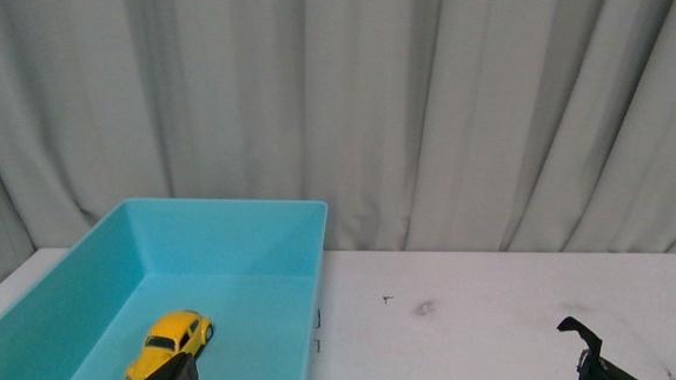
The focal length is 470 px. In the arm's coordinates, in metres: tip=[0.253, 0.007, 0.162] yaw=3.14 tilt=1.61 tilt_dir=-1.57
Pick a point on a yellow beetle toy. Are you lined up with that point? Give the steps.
Yellow beetle toy: pixel (170, 341)
Going straight down, the gripper lands: below the image
Offset right in the image ≈ -0.148 m
Offset up in the image ≈ 0.246 m
Image right, in the arm's axes = (cos(yaw), sin(yaw)) = (cos(3.14), sin(3.14)) = (-1.000, 0.002)
Image up, in the arm's axes = (-sin(yaw), cos(yaw)) = (-0.002, -1.000)
Move = offset right · image right + offset up · image up = -0.148 · (-1.000, 0.002) + 0.246 · (-0.002, -1.000) = (0.148, -0.246) m
New position = tip + move = (0.253, 0.007) + (0.148, -0.246) = (0.401, -0.239) m
Length of the move = √(0.148² + (-0.246)²) = 0.287 m
Lined up (within 0.02 m)? 0.287 ≥ 0.02, so no
